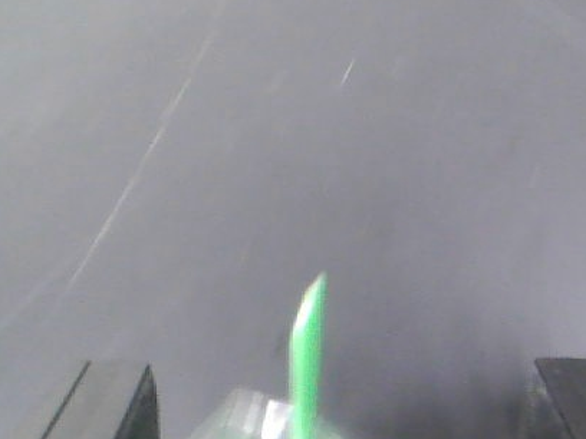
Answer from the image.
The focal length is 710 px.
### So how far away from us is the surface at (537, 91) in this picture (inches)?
Around 8.1 in

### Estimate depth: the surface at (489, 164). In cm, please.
Around 20.4 cm

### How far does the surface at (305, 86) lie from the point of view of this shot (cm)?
Around 24.1 cm

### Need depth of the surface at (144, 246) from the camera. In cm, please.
Around 24.5 cm

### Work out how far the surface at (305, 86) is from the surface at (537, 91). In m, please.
Around 0.077 m

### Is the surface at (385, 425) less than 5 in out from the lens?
No

